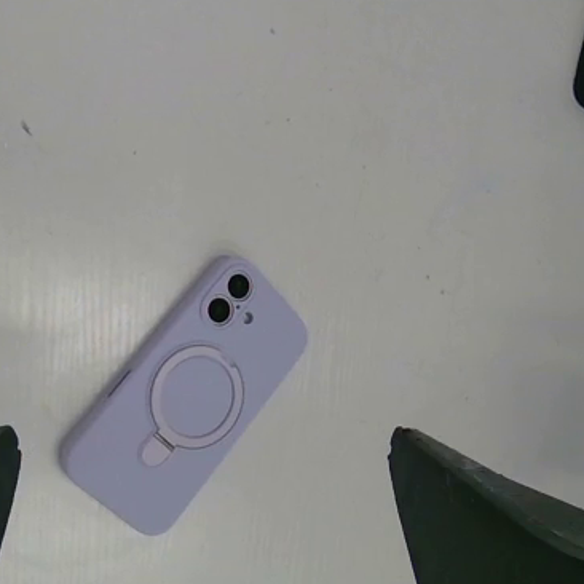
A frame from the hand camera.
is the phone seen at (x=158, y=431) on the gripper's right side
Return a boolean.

false

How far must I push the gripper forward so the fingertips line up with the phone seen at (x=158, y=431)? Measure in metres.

~0.102 metres

